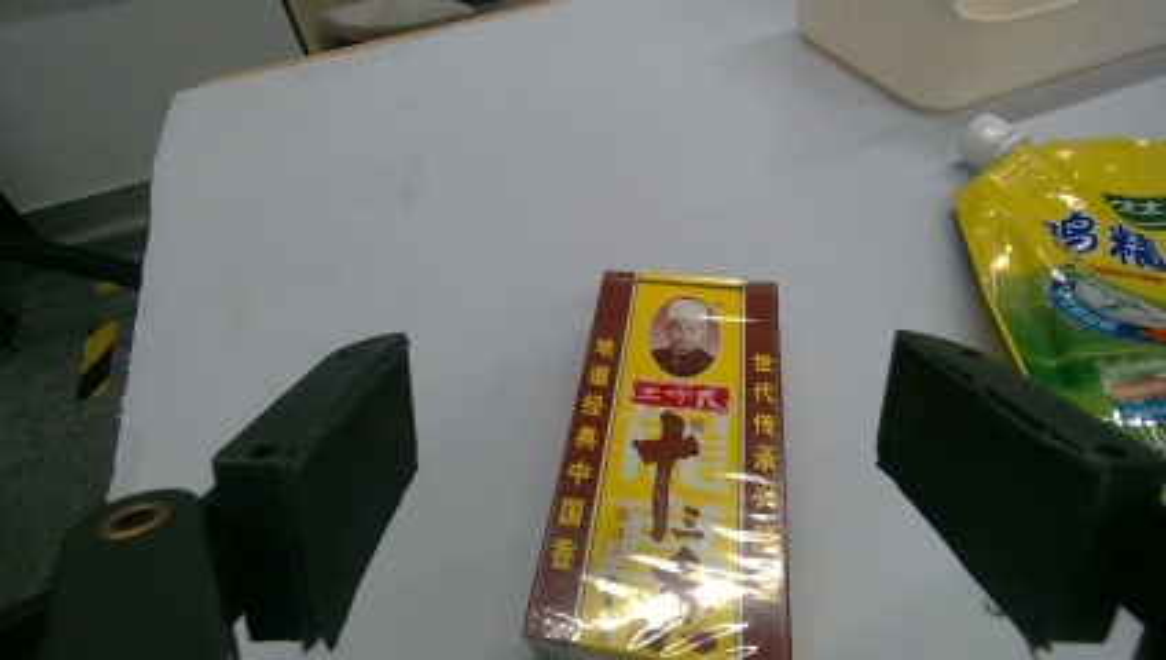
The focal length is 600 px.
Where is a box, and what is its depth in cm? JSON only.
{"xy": [661, 584], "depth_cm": 13.8}
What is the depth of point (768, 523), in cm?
14.6
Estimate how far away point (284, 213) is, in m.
0.283
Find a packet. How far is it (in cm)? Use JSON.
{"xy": [1062, 204], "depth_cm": 23.2}
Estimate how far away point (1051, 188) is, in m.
0.236
